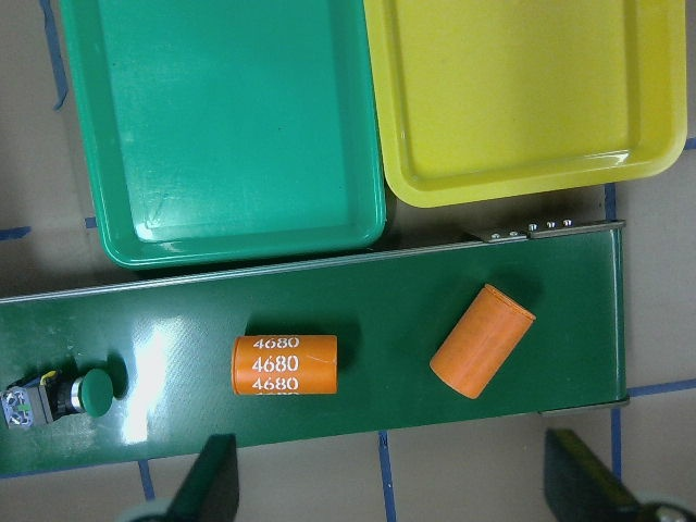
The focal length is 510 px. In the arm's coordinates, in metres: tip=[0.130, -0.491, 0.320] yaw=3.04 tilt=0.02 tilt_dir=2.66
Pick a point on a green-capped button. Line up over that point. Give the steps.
Green-capped button: pixel (95, 392)
Spot straight below the gripper: (361, 295)
Error right in the image ≈ -0.216 m
Error up in the image ≈ -0.070 m
Image right, in the arm's axes = (cos(yaw), sin(yaw)) = (cos(3.04), sin(3.04)) = (-0.995, 0.101)
Image up, in the arm's axes = (-sin(yaw), cos(yaw)) = (-0.101, -0.995)
Move = error right × image right + error up × image up = -0.216 × (-0.995, 0.101) + (-0.070) × (-0.101, -0.995) = (0.222, 0.048) m
New position = tip + move = (0.130, -0.491) + (0.222, 0.048) = (0.352, -0.443) m
Length of the move = √(0.222² + 0.048²) = 0.227 m
Already lined up (within 0.02 m)? 0.227 ≥ 0.02, so no
